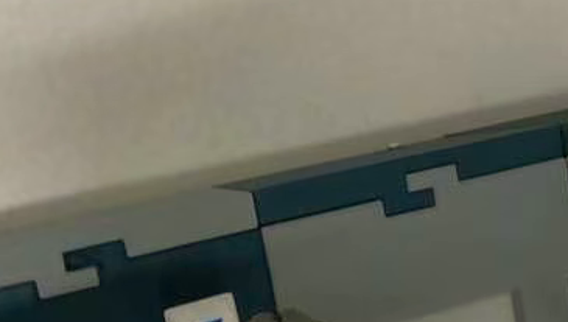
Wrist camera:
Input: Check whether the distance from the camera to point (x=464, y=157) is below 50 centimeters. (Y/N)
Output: Y
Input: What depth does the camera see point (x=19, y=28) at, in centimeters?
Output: approx. 25.1 centimeters
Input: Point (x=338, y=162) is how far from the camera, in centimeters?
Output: approx. 21.4 centimeters
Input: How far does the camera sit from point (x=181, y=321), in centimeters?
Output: approx. 17.6 centimeters
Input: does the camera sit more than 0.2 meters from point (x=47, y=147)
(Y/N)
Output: Y
